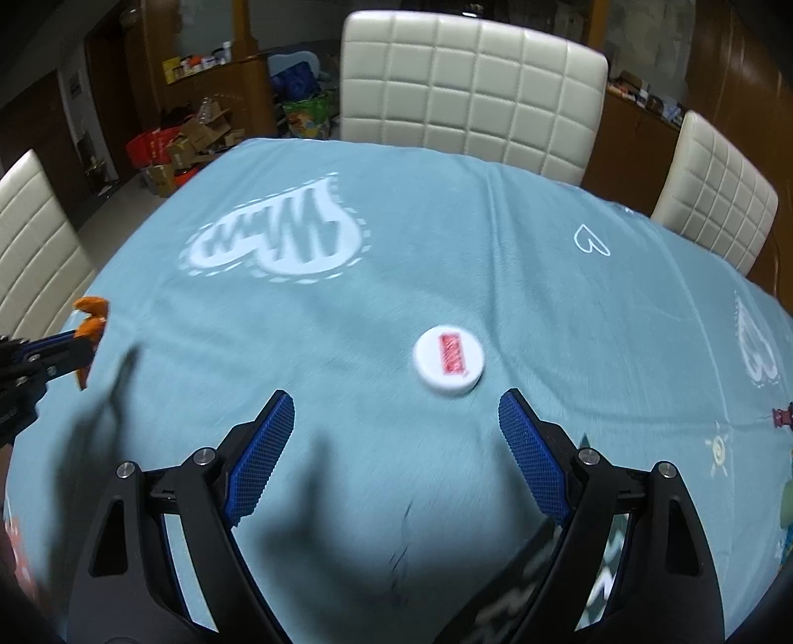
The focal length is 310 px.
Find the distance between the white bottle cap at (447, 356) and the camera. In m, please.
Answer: About 0.160 metres.
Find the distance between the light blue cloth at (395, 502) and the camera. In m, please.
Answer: About 0.125 metres.
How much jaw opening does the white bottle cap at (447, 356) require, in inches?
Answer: About 1.5 inches.
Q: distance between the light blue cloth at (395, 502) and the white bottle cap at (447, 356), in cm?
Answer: About 8.0 centimetres.
